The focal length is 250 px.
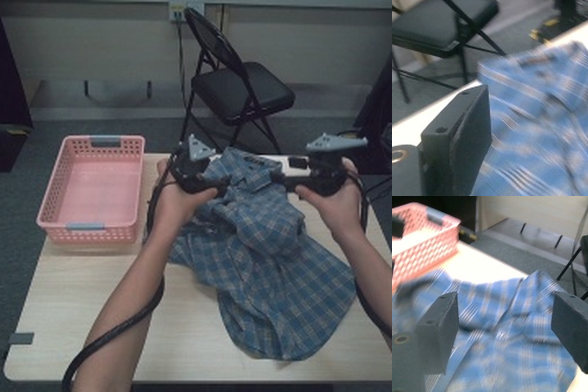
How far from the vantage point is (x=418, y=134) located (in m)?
0.365

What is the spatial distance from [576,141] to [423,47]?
2.711 feet

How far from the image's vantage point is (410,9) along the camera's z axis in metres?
1.179

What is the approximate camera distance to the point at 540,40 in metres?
1.546

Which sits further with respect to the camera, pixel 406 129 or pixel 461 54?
pixel 461 54

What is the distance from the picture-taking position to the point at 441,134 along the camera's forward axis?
7.1cm

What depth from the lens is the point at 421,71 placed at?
155.6 cm

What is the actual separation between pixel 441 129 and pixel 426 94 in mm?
1371

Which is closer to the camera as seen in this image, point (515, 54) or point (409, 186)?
point (409, 186)

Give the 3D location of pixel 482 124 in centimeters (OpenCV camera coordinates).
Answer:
(-0.2, 0.9, 9.2)

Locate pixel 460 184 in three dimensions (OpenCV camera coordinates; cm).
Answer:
(-0.8, 2.5, 7.6)

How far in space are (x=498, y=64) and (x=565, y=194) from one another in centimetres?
23.1

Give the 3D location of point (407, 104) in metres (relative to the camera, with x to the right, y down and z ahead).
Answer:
(-0.400, 0.030, 1.386)

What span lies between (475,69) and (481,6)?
1.455 ft

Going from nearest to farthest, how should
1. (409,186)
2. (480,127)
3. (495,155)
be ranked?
(409,186) < (480,127) < (495,155)

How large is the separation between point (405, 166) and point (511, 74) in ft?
0.999

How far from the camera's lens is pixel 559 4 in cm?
139.3

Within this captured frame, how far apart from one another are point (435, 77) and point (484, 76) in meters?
1.164

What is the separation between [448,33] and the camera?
0.994 m

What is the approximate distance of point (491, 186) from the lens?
0.683ft

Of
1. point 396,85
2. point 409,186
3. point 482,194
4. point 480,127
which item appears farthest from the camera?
point 396,85

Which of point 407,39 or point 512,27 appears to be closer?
point 407,39

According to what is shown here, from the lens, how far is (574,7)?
138.6 centimetres
